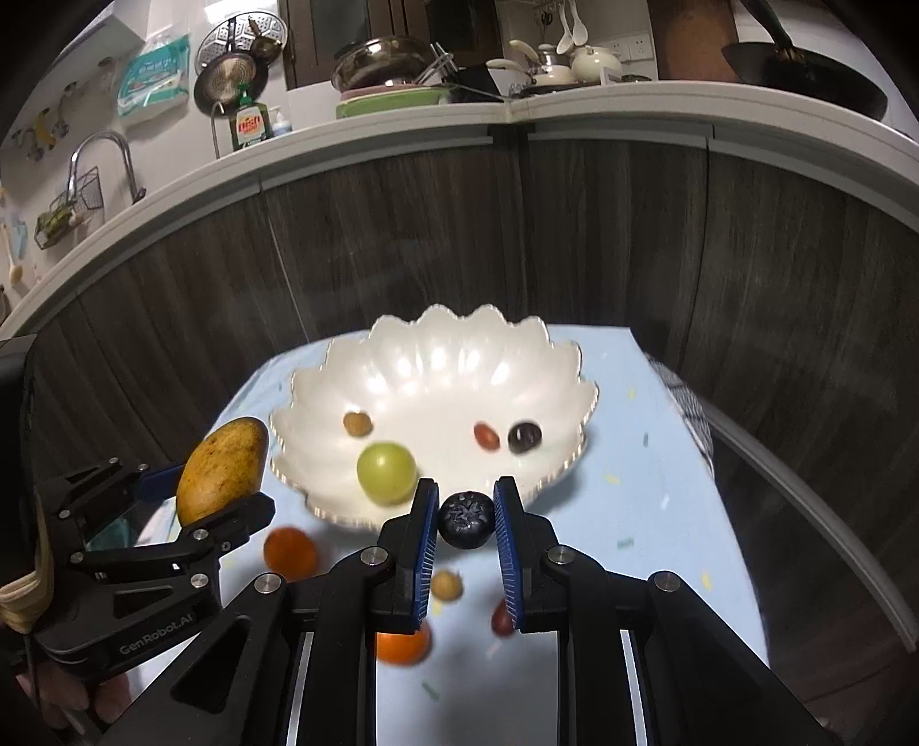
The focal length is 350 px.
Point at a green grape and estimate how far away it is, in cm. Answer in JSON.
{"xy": [386, 472], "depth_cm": 25.6}
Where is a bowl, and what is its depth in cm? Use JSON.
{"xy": [437, 356], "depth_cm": 40.2}
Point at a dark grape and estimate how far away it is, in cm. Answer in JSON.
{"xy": [524, 438], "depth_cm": 29.0}
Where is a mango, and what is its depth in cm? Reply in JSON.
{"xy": [221, 468], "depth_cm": 13.7}
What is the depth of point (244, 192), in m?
0.390
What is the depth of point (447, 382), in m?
0.394
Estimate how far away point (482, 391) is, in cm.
37.7
